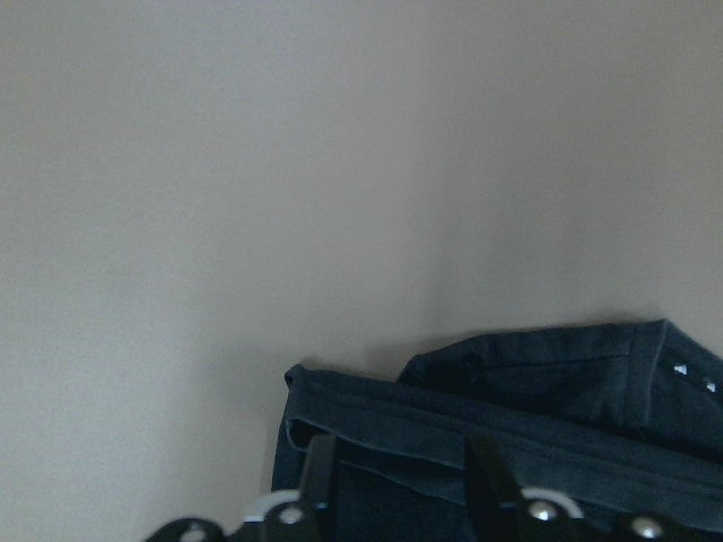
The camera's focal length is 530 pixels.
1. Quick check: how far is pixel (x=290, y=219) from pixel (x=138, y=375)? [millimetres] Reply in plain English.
Measured point to point, pixel (x=290, y=219) and pixel (x=138, y=375) are 106 mm apart.
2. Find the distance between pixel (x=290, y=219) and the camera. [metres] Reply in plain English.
The estimated depth of pixel (x=290, y=219) from the camera is 0.276 m.
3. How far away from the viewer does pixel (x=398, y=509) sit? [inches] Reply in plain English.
The z-distance from the camera to pixel (x=398, y=509) is 10.0 in.
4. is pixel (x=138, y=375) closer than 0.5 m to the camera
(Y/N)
Y
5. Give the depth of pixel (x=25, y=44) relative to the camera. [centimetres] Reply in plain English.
From where the picture was taken, pixel (x=25, y=44) is about 26.5 cm away.
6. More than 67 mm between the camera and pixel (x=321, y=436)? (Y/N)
Y
